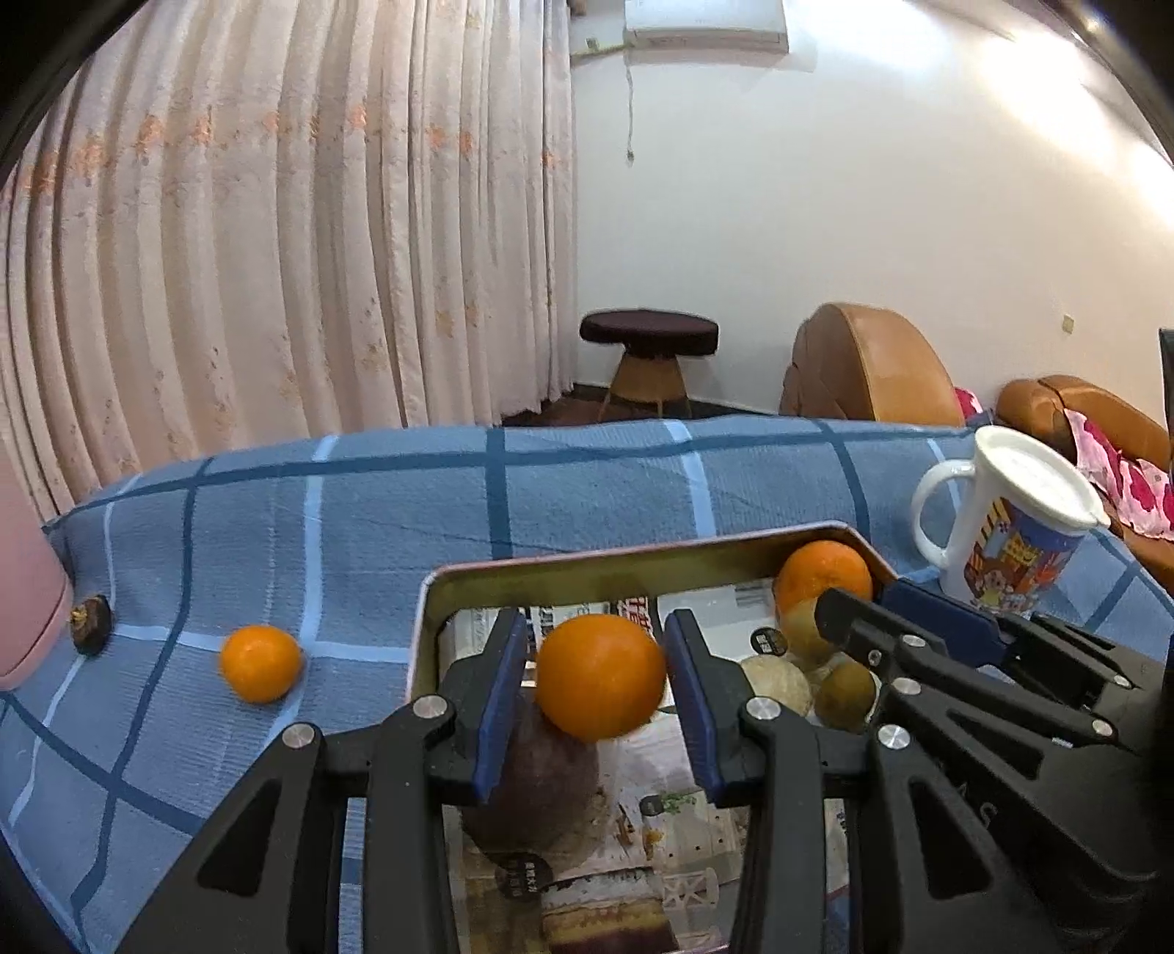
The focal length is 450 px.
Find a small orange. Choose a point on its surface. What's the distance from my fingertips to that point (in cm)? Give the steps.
Where the fingertips would meet: at (590, 623), depth ≈ 13.1 cm
Small orange: at (601, 671), depth ≈ 9.8 cm
Forward = object depth − fingertip depth = 9.8 − 13.1 = -3.3 cm
Right of the fingertips ≈ 0.3 cm
Down from the fingertips ≈ 0.3 cm
Straight-line distance = √(forward² + right² + down²) = √((-3.3)² + 0.3² + 0.3²) = 3.3 cm
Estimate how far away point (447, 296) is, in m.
1.433
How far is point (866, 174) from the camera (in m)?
1.434
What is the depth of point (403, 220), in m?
1.087
